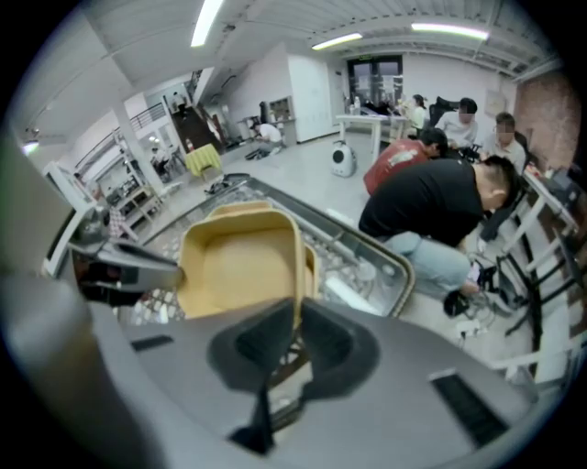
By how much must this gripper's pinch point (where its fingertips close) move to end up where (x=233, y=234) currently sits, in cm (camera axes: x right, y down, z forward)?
(-7.2, -4.7, 5.2)

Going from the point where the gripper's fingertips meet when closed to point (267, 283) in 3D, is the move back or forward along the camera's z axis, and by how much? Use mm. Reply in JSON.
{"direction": "forward", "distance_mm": 32}

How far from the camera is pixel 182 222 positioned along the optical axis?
0.408 metres

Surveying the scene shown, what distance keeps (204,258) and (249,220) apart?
0.089 m

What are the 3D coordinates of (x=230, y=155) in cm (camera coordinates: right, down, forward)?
(-180.8, -201.1, 320.6)

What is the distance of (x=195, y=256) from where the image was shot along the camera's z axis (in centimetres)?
15.8

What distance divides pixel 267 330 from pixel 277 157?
10.829 feet

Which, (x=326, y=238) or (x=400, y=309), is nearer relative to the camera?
(x=400, y=309)

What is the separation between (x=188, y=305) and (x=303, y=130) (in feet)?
13.816

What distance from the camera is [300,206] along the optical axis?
0.345m

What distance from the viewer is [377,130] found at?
121.0 centimetres

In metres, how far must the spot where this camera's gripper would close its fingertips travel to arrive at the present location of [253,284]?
0.055

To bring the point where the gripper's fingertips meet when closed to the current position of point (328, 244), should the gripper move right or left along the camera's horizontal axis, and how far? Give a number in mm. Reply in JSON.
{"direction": "right", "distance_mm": 66}

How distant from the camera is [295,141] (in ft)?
11.221

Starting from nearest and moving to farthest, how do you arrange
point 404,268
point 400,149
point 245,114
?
point 404,268
point 400,149
point 245,114

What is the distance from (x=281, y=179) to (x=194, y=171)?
189.8 cm

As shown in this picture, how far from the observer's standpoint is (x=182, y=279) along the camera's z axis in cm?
14.3

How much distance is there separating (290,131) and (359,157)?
2.087 metres

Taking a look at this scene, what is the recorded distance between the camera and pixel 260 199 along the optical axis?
418mm

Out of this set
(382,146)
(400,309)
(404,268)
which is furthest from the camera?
(382,146)

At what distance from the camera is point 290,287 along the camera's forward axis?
0.131 metres

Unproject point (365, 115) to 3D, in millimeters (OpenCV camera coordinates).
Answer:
(809, -1378, 1273)

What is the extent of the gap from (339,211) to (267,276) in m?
1.229

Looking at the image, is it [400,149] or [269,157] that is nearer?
[400,149]

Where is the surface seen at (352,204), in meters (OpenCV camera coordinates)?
(0.541, -0.253, 1.302)

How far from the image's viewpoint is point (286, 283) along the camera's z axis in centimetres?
13.2
